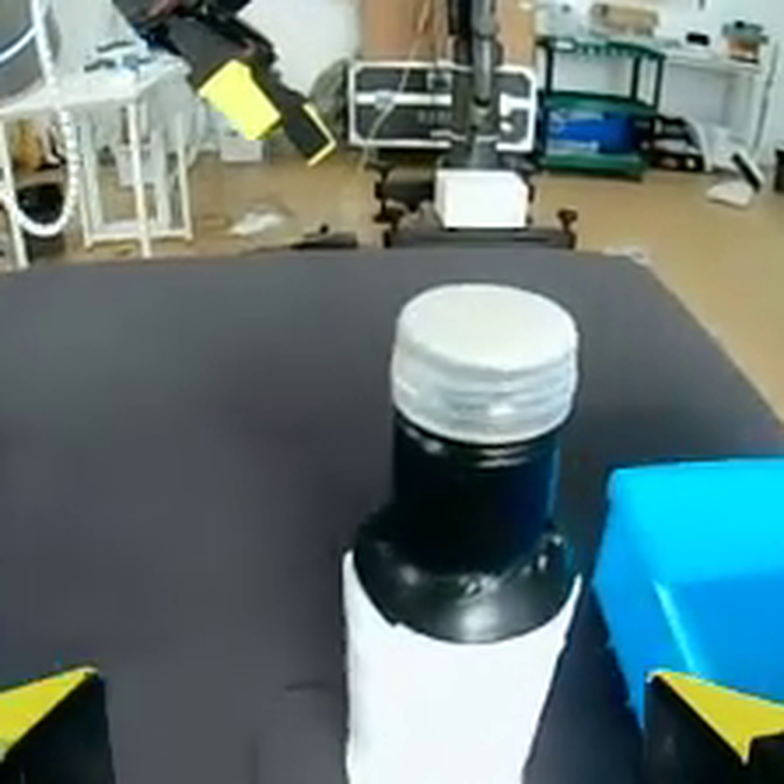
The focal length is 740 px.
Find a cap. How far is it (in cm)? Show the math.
Location: (484, 351)
Edges: (393, 364), (575, 364)
Apparent span = 575 − 393 = 182 px
True span ≈ 3.8 cm
Depth = focal length × true span / apparent span = 740 × 3.8 / 182 = 15.5 cm
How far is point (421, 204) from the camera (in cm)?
282.9
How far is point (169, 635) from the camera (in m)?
0.325
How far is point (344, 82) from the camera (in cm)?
376.9
